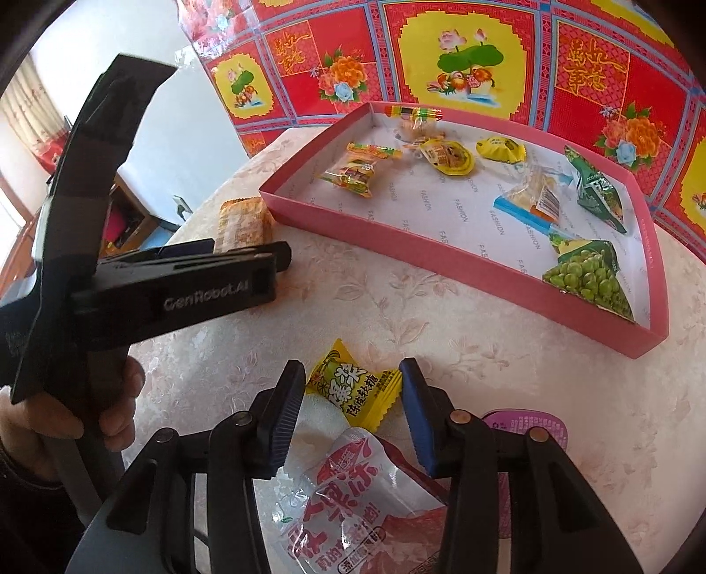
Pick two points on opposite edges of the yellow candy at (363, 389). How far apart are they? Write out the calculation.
Actual size ≈ 3.8 cm
Endpoints: (320, 360), (391, 408)
Apparent size = √((391 − 320)² + (408 − 360)²) = 86 px
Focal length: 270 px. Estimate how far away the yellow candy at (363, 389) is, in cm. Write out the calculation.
Distance from the camera = focal length × actual size ÷ apparent size = 270 × 3.8 ÷ 86 = 11.9 cm
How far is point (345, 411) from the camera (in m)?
0.109
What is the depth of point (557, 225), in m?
0.143
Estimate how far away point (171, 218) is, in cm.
109.8
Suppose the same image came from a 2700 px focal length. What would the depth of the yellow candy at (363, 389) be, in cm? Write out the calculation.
Distance from the camera = focal length × actual size ÷ apparent size = 2700 × 3.8 ÷ 86 = 119.3 cm
